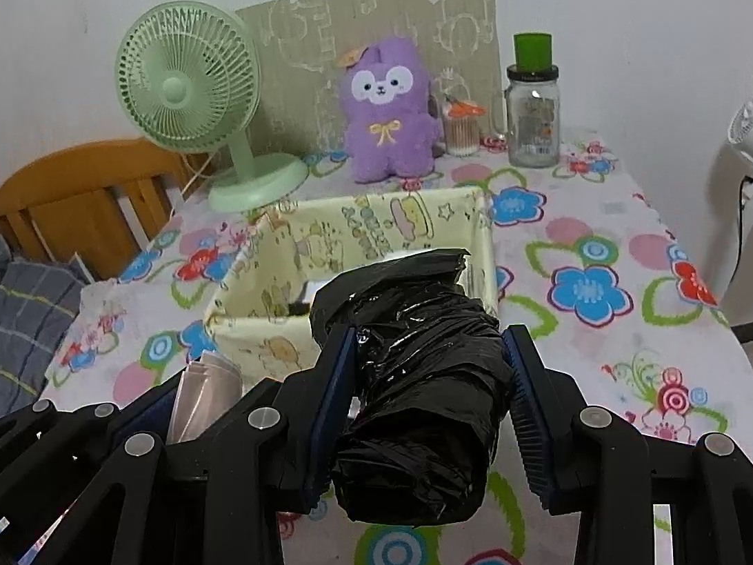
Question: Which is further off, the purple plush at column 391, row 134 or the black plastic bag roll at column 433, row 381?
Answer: The purple plush

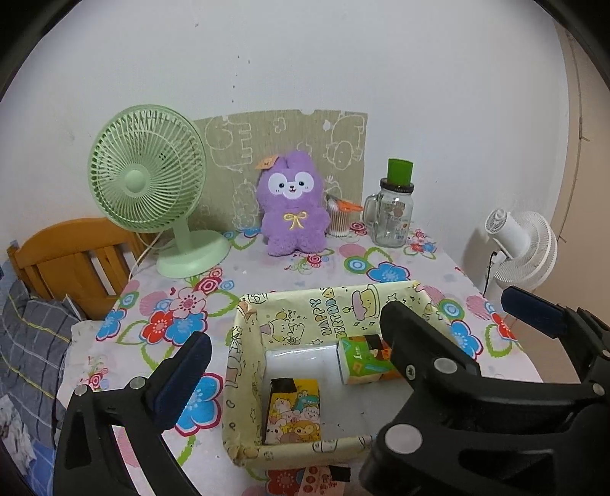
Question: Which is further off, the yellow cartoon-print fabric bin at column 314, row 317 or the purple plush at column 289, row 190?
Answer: The purple plush

